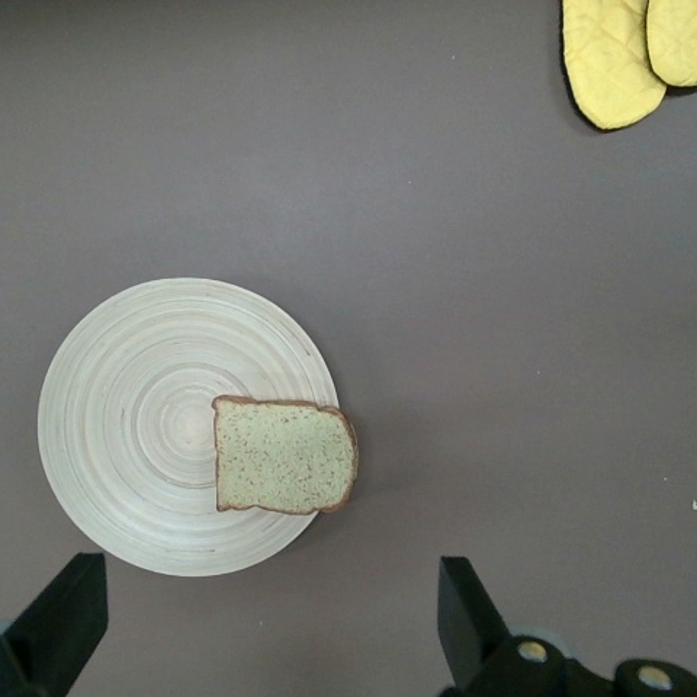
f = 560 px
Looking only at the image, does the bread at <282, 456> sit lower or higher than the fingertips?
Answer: higher
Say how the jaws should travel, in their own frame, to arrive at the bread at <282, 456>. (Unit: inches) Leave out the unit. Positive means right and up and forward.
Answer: (-0.7, -2.7, 14.7)
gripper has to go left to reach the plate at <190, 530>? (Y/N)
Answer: Y
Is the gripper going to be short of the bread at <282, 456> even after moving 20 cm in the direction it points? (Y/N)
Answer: Y
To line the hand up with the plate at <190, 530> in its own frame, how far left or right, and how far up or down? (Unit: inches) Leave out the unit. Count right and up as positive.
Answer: (-4.5, -6.1)
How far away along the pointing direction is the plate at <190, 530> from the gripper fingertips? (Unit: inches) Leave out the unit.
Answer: 15.8
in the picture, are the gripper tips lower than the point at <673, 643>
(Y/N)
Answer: N
